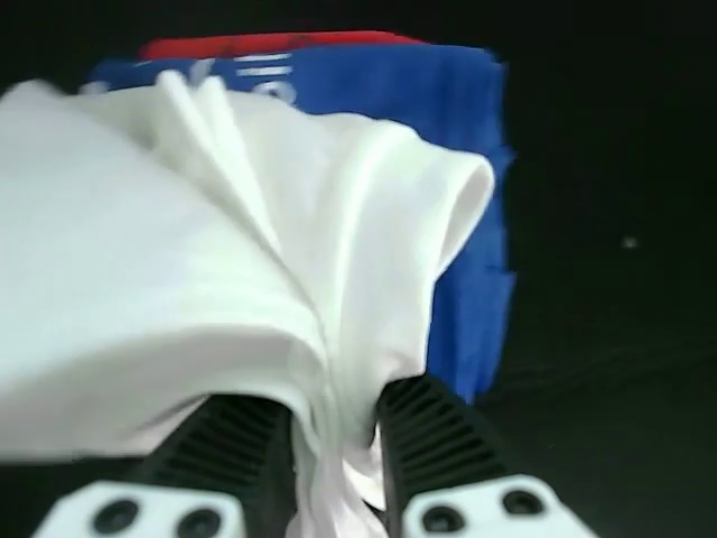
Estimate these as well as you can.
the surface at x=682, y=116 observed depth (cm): 31.3
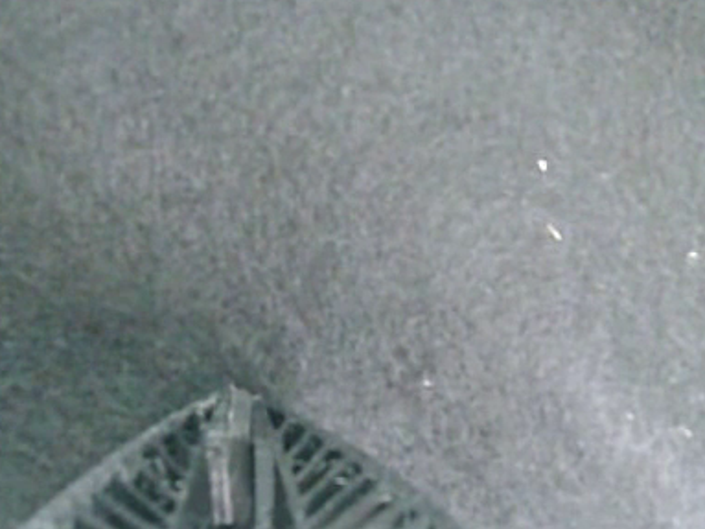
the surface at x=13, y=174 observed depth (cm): 12.6
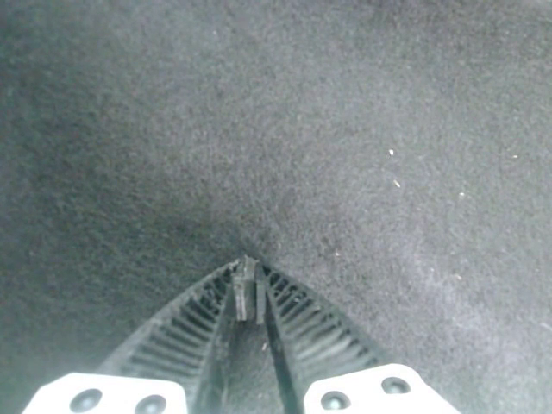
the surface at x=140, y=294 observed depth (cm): 11.5
